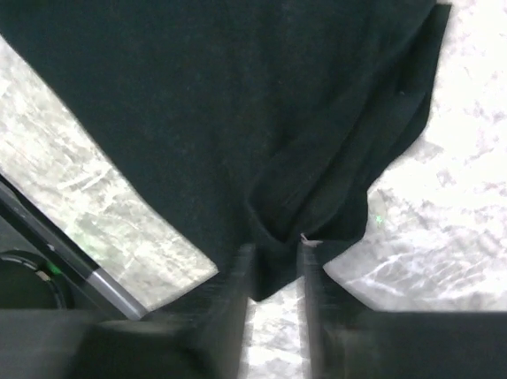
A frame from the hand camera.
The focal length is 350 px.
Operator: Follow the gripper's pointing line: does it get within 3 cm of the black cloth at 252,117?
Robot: yes
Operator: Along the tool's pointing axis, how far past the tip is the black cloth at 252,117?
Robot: 8.7 cm.
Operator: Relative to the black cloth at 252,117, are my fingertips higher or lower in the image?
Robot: Lower.
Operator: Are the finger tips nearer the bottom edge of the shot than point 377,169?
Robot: Yes.
